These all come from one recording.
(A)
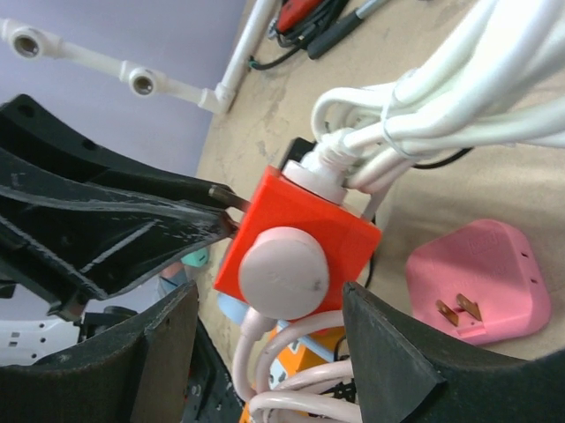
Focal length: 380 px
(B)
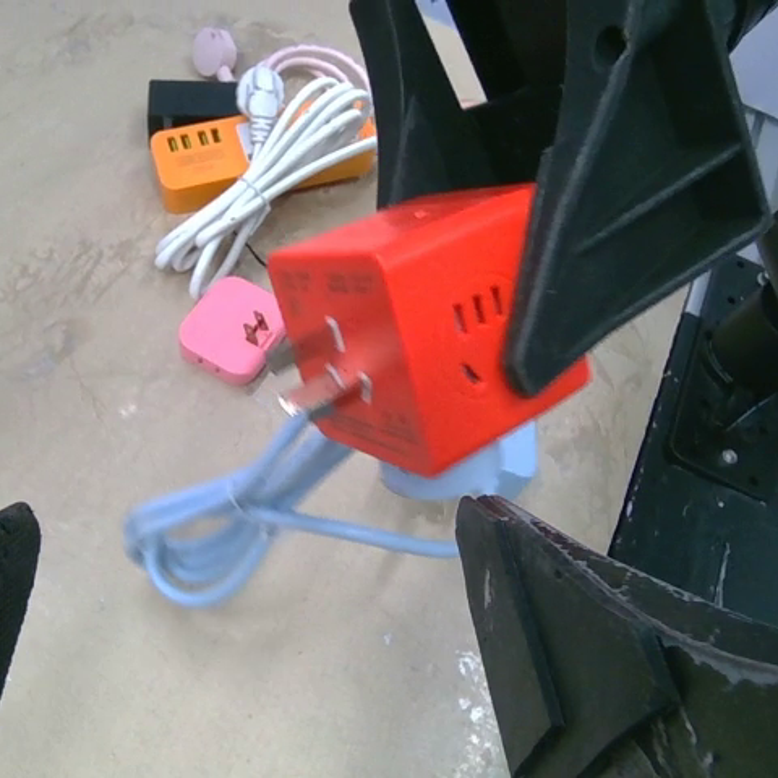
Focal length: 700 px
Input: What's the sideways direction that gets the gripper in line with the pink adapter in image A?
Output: right
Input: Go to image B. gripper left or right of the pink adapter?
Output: right
